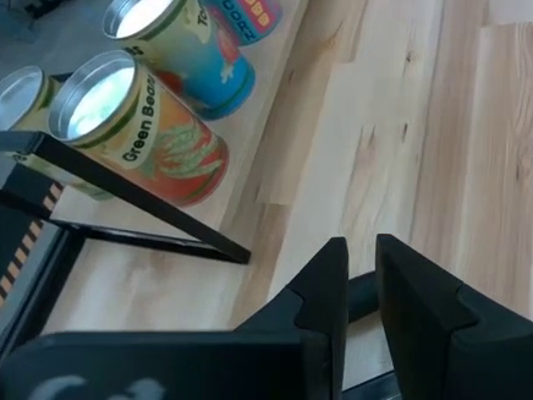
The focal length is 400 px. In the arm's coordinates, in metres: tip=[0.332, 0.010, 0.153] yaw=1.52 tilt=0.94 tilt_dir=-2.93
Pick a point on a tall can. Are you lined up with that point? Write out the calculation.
Tall can: at (14, 108)
Going straight down, the gripper lands at: (434, 347)
Gap right in the picture: about -0.249 m
Gap up in the picture: about 0.150 m
Picture right, in the arm's axes = (cos(yaw), sin(yaw)) = (cos(1.52), sin(1.52)) = (0.051, 0.999)
Picture up, in the arm's axes = (-sin(yaw), cos(yaw)) = (-0.999, 0.051)
Move = gap right * picture right + gap up * picture up = -0.249 * (0.051, 0.999) + 0.150 * (-0.999, 0.051) = (-0.163, -0.241) m
New position = tip + move = (0.332, 0.010) + (-0.163, -0.241) = (0.169, -0.231) m
Distance to move = sqrt((-0.163)^2 + (-0.241)^2) = 0.291 m
Lined up (within 0.02 m)? 0.291 >= 0.02, so no
